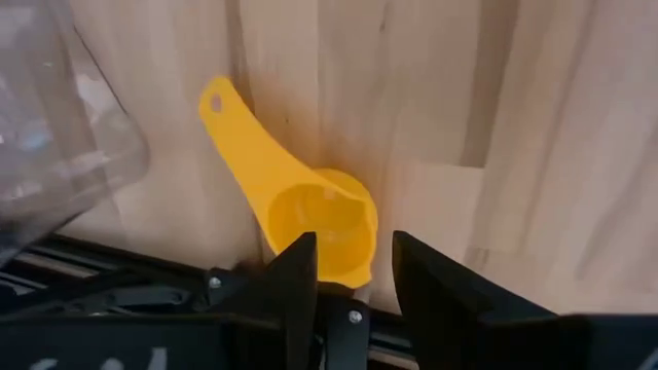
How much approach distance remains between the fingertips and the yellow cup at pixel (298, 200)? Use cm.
About 8.6 cm
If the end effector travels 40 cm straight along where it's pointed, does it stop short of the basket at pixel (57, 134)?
Nope
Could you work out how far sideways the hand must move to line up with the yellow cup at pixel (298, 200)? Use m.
Left: 0.026 m
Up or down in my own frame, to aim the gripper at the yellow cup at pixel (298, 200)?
Down
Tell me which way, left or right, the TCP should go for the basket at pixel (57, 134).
Left
